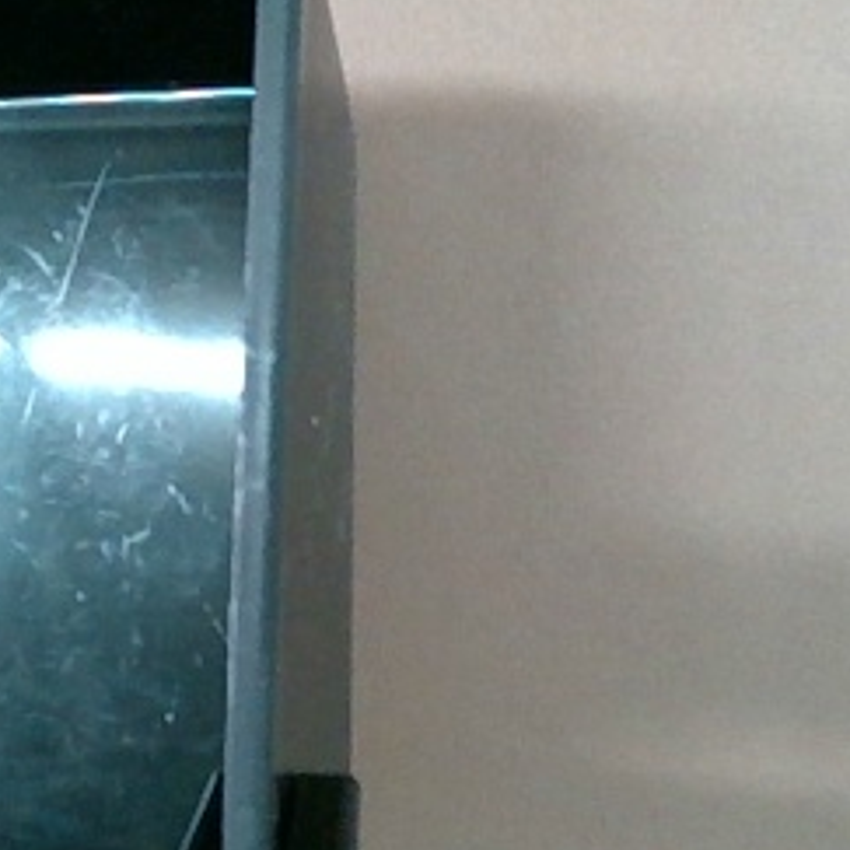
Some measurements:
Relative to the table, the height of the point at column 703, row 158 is 0.0 cm.
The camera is 24.0 cm above the table.
